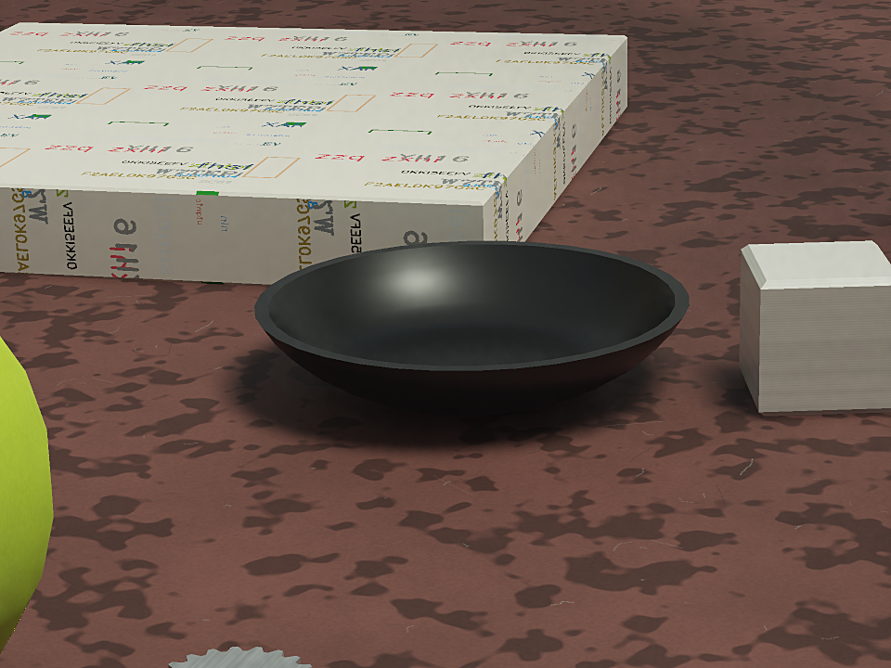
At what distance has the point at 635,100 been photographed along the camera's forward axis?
0.780 meters

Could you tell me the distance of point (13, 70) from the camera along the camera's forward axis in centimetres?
73.5

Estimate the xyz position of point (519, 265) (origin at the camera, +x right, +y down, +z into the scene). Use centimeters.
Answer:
(1.7, -1.6, 55.5)

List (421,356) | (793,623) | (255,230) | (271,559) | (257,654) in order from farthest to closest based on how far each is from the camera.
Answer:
1. (255,230)
2. (421,356)
3. (271,559)
4. (793,623)
5. (257,654)

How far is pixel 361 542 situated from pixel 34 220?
0.196 metres

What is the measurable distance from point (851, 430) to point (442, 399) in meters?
0.083

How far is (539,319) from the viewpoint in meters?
0.546

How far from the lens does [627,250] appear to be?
2.023 ft

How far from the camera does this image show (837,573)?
42.1cm

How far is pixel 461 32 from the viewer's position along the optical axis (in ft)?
2.534

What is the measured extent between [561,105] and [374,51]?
9.8 cm

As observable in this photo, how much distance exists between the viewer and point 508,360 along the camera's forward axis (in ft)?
1.717

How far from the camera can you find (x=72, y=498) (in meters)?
0.464

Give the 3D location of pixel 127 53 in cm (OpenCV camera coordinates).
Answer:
(-9.9, -8.7, 75.5)

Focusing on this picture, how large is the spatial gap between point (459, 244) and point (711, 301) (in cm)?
6.3

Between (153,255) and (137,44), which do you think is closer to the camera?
(153,255)

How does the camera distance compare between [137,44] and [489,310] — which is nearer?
[489,310]

